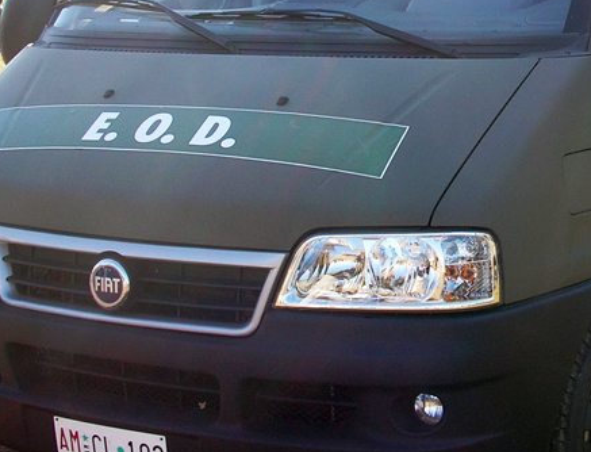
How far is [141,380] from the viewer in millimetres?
3428

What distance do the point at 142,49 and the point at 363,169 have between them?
108cm

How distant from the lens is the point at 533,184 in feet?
10.6

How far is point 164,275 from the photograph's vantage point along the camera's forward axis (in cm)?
336

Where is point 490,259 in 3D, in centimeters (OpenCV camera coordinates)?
(49, 8, 315)

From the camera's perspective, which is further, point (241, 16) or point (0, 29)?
point (0, 29)

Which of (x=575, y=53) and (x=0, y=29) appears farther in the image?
(x=0, y=29)

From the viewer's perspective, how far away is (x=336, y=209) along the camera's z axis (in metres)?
3.15

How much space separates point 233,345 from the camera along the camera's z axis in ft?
10.6

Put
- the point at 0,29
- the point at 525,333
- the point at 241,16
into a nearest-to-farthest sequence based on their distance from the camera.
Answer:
the point at 525,333 < the point at 241,16 < the point at 0,29

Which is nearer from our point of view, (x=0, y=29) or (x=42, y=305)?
(x=42, y=305)

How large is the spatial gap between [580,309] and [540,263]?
0.22 m

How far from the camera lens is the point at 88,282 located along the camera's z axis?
11.4ft

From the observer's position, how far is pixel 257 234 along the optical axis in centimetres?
320

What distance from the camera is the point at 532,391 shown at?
327 cm

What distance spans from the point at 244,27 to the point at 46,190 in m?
0.78

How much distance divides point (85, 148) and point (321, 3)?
33.9 inches

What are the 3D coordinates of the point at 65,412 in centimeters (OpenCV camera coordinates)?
(-61, 50, 353)

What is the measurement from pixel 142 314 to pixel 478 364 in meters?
0.90

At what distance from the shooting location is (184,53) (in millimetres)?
3814

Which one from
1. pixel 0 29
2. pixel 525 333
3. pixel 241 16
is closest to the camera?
pixel 525 333

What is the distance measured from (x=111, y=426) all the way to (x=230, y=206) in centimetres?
69

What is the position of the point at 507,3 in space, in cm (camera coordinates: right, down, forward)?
(62, -65, 361)
